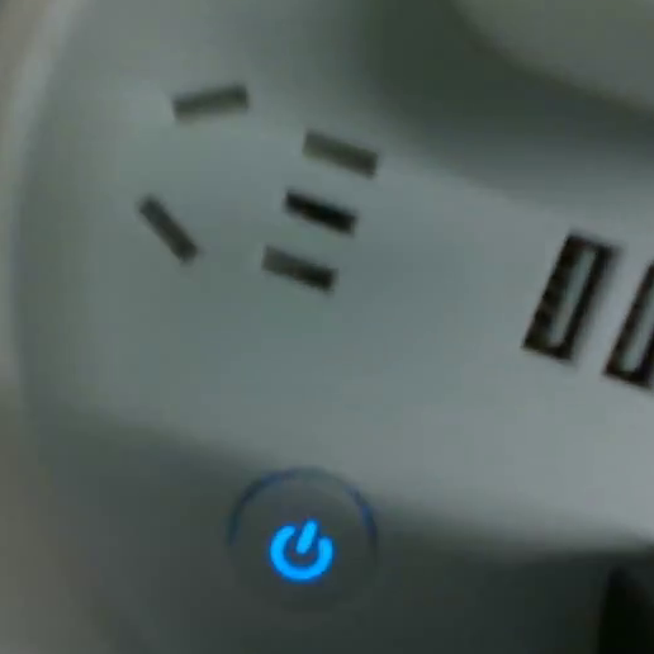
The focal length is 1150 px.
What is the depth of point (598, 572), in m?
0.123
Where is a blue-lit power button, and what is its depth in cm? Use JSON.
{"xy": [306, 521], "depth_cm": 12.4}
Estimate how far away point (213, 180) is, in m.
0.119
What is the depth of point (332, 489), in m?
0.123
